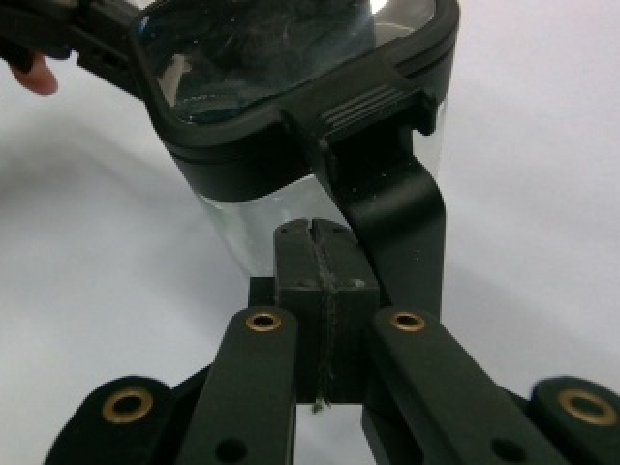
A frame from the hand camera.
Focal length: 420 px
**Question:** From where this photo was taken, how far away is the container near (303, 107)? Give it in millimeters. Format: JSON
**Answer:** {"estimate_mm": 91}

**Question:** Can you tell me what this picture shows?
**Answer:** A black gripper with its jaws closed is in front of a clear container with a black-rimmed, see-through lid on a pale surface.

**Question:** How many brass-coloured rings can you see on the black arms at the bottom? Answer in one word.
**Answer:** Four

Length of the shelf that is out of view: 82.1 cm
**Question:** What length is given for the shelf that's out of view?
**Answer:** The shelf's length is given as 82.1 cm.

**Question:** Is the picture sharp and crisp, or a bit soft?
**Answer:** The picture is a bit soft and grainy.

